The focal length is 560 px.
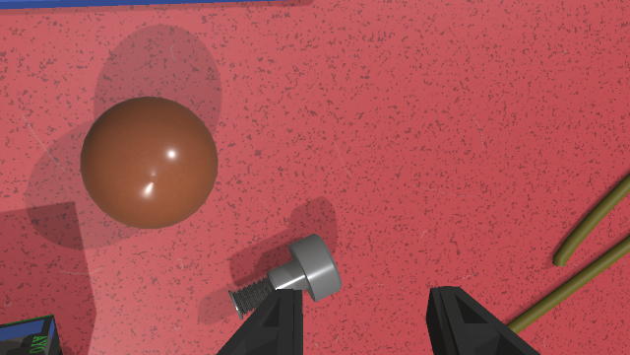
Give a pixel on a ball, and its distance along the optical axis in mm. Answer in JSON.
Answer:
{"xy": [149, 163], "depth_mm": 150}

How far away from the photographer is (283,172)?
0.672 ft

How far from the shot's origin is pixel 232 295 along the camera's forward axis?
19.7 centimetres

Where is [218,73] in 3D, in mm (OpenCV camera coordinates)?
(-33, -35, 189)

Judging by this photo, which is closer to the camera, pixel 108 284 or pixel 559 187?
pixel 108 284

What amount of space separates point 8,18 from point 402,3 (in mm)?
129

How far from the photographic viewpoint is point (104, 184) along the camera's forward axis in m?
0.153

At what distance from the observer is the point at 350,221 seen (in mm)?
218

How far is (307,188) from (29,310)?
4.09 inches

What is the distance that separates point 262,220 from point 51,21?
9.5 centimetres

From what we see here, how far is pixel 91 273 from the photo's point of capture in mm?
192

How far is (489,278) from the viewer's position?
0.246 meters

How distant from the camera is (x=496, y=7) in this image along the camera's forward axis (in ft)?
0.705

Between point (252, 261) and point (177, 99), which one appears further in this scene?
point (252, 261)

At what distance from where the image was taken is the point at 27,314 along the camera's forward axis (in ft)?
0.620

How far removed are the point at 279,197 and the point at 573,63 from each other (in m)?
0.134

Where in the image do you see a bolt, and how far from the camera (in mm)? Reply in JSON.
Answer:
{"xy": [294, 274], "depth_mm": 198}

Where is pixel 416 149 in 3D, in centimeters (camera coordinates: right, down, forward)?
(4.0, -1.1, 21.9)

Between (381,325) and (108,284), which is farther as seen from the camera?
(381,325)
